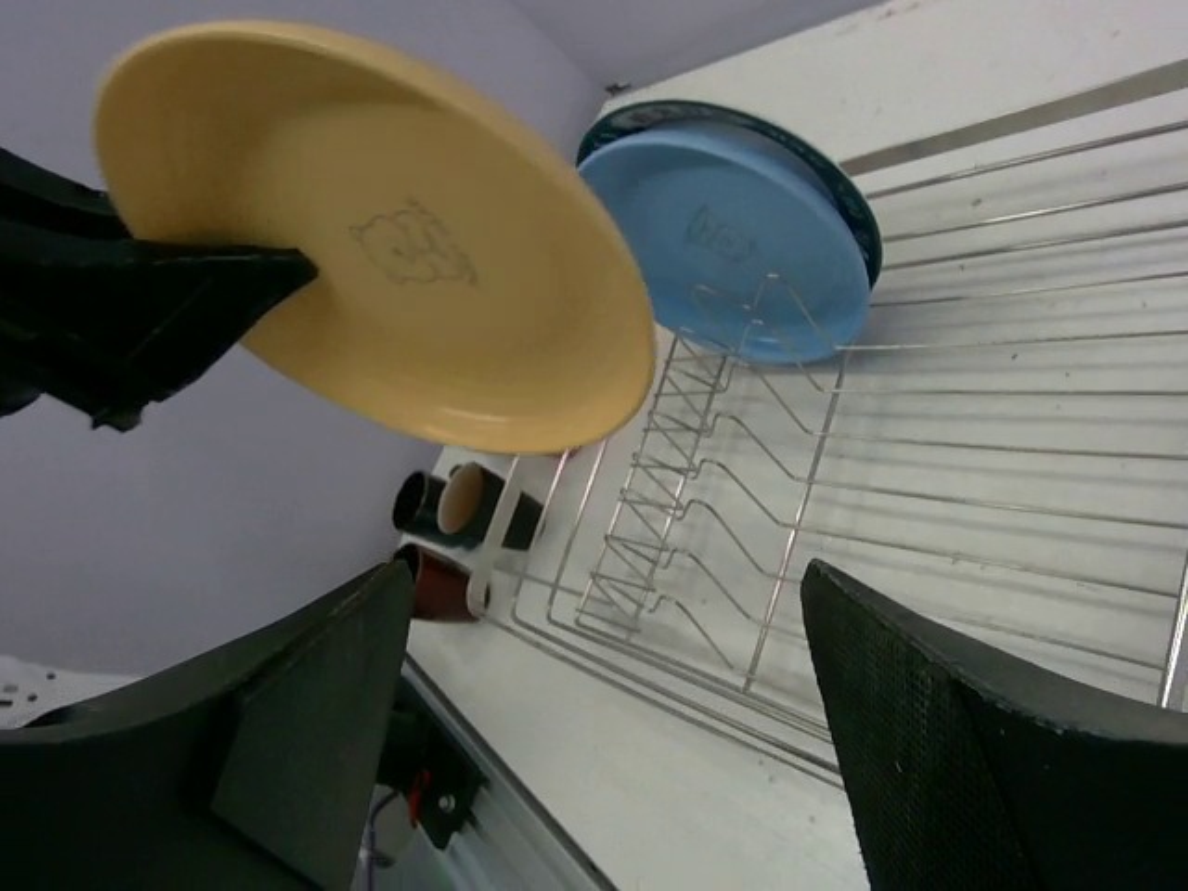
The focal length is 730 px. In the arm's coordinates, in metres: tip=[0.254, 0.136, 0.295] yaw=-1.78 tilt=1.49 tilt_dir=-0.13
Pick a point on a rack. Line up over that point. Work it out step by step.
Rack: at (984, 459)
Spot straight below the gripper: (1072, 747)
Gap right in the picture: about 0.004 m
Gap up in the picture: about 0.146 m
Picture right, in the arm's axes = (cos(yaw), sin(yaw)) = (cos(-1.78), sin(-1.78)) = (-0.208, -0.978)
Picture up, in the arm's axes = (-sin(yaw), cos(yaw)) = (0.978, -0.208)
Move = gap right * picture right + gap up * picture up = 0.004 * (-0.208, -0.978) + 0.146 * (0.978, -0.208) = (0.142, -0.034) m
New position = tip + move = (0.254, 0.136) + (0.142, -0.034) = (0.396, 0.102) m
Distance to move = sqrt(0.142^2 + (-0.034)^2) = 0.146 m
Lined up before moving (within 0.02 m)? 0.146 >= 0.02, so no
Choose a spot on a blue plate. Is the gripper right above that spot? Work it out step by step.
Blue plate: at (719, 212)
Spot straight below the gripper: (1072, 747)
Gap right in the picture: about -0.059 m
Gap up in the picture: about 0.291 m
Picture right, in the arm's axes = (cos(yaw), sin(yaw)) = (cos(-1.78), sin(-1.78)) = (-0.208, -0.978)
Picture up, in the arm's axes = (-sin(yaw), cos(yaw)) = (0.978, -0.208)
Move = gap right * picture right + gap up * picture up = -0.059 * (-0.208, -0.978) + 0.291 * (0.978, -0.208) = (0.297, -0.003) m
New position = tip + move = (0.254, 0.136) + (0.297, -0.003) = (0.551, 0.133) m
Distance to move = sqrt(0.297^2 + (-0.003)^2) = 0.297 m
Lined up (within 0.02 m)? 0.297 >= 0.02, so no
